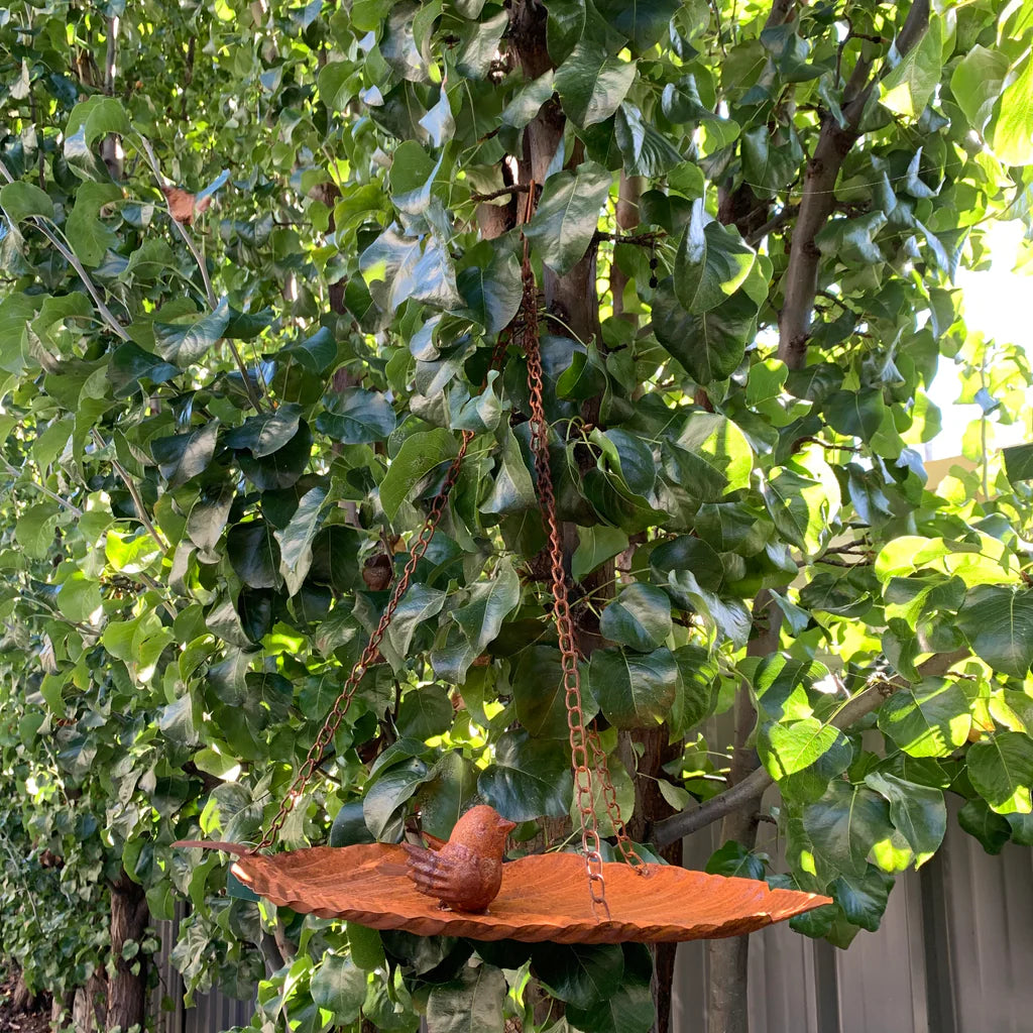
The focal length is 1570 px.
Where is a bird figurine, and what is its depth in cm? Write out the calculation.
Pixel: (463, 862)
Edges: (428, 896), (505, 819)
Size in pixels = sqrt((505 - 428)^2 + (896 - 819)^2) = 109 px
Actual size ≈ 5.9 cm
Distance from the camera = focal length * actual size / size in pixels = 1570 * 5.9 / 109 = 85.0 cm
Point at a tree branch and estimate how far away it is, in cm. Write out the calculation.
Pixel: (765, 779)
Edges: (656, 844), (962, 649)
Size in pixels = sqrt((962 - 656)^2 + (844 - 649)^2) = 363 px
Actual size ≈ 27.8 cm
Distance from the camera = focal length * actual size / size in pixels = 1570 * 27.8 / 363 = 120.2 cm
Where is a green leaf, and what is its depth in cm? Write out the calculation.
Pixel: (476, 622)
Edges: (441, 677), (512, 568)
Size in pixels = sqrt((512 - 441)^2 + (677 - 568)^2) = 130 px
Actual size ≈ 7.8 cm
Distance from the camera = focal length * actual size / size in pixels = 1570 * 7.8 / 130 = 94.2 cm
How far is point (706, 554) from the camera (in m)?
0.997
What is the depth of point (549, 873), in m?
0.977
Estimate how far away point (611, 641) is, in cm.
96.0
